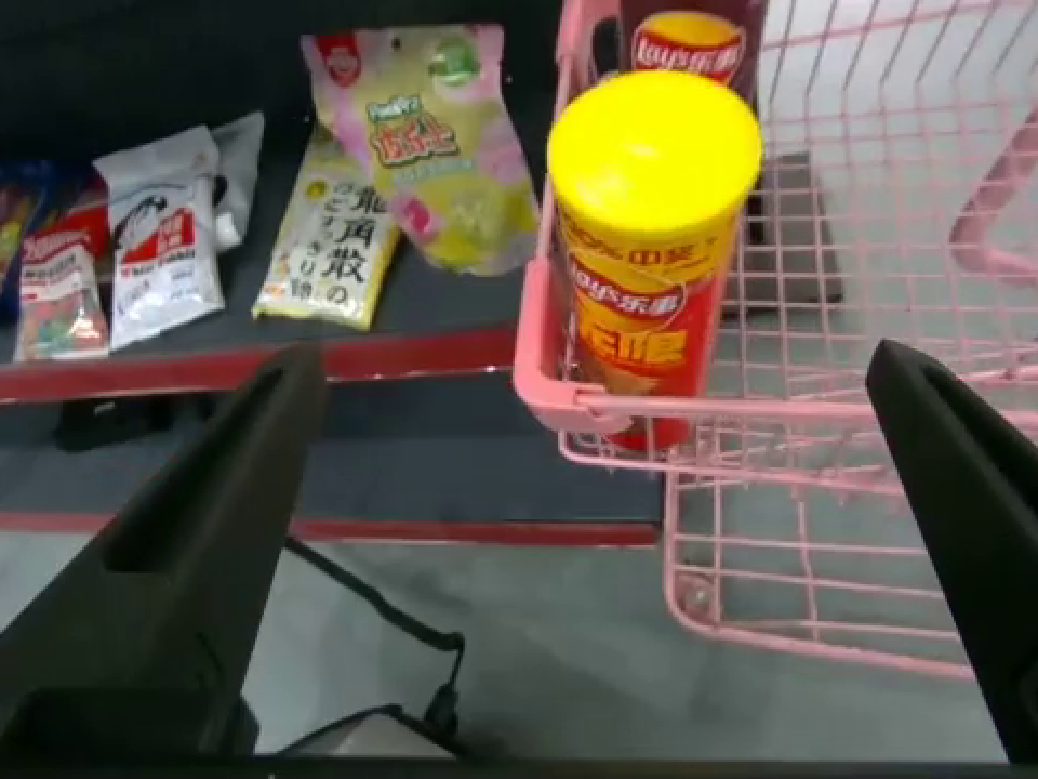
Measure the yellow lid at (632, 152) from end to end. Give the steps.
Physical span ≈ 6.6 cm
Endpoints: (548, 152), (760, 152)
Apparent span = 760 − 548 = 212 px
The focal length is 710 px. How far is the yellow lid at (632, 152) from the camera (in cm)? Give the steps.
Depth = focal length × physical span ÷ apparent span = 710 × 6.6 ÷ 212 = 22.1 cm
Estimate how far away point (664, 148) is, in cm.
21.8
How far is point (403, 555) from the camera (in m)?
1.086
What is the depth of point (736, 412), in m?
0.277
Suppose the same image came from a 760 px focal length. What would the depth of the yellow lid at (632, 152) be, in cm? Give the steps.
Depth = focal length × physical span ÷ apparent span = 760 × 6.6 ÷ 212 = 23.7 cm
